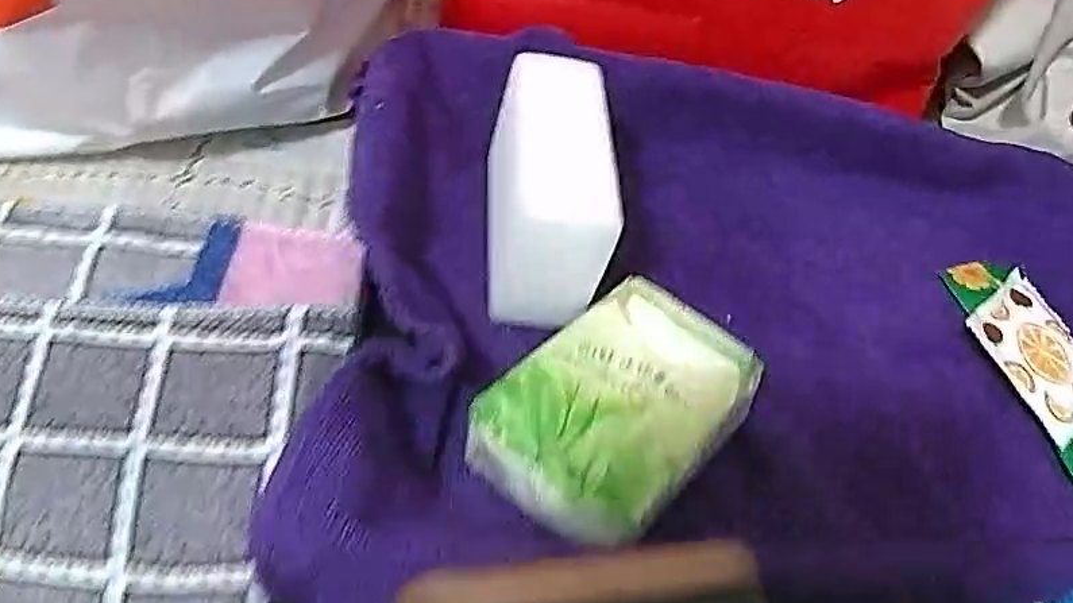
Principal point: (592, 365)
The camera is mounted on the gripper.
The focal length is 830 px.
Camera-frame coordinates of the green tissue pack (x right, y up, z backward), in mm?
(2, -9, -219)

